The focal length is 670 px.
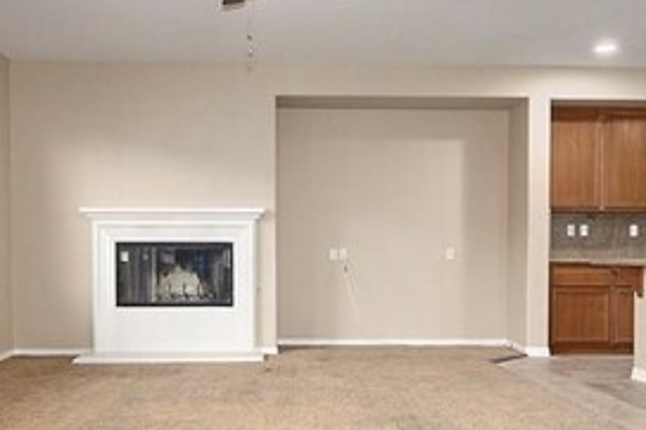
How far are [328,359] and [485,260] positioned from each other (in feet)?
7.25

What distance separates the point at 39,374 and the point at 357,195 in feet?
11.9

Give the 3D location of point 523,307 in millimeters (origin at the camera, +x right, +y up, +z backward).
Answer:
(1977, -945, -6740)

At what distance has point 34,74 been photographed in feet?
21.1

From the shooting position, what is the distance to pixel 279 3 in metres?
5.02

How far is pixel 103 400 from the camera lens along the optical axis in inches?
169

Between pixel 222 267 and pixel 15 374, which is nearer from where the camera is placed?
pixel 15 374

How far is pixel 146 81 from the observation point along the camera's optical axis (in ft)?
21.3

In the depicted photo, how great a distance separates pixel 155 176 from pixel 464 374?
338 cm

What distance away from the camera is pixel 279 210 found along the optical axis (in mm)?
7136

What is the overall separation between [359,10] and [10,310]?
4.19 m

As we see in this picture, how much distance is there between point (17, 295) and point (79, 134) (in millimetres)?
1670

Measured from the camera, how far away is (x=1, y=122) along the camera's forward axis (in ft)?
20.3

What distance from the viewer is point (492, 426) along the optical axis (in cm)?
375

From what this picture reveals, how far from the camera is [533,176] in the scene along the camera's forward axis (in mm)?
6733

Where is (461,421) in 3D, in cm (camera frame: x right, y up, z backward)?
(80, -121, -385)

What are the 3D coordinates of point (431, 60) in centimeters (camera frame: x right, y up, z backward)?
(99, 142, -652)

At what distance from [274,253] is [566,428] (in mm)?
3451

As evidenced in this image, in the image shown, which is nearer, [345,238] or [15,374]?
[15,374]

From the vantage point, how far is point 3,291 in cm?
606

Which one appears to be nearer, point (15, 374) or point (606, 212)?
point (15, 374)
